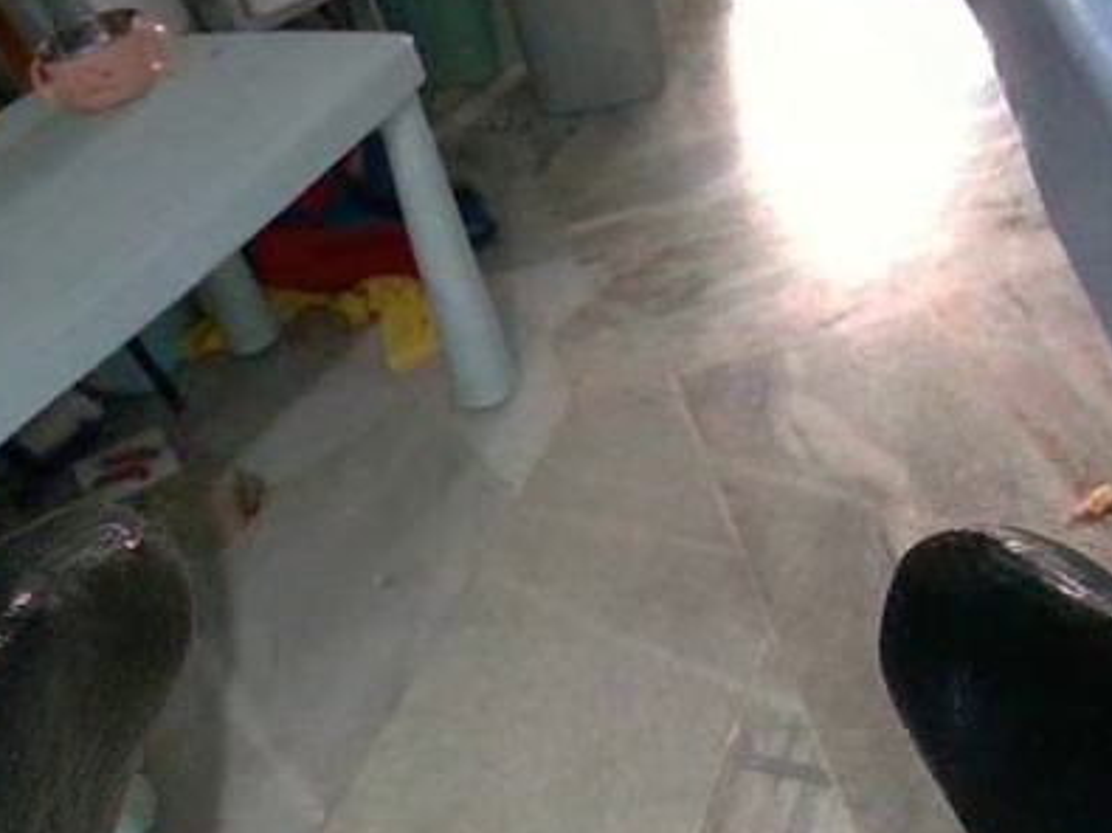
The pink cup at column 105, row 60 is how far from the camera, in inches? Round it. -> 47 inches
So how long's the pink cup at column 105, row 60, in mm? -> 154 millimetres
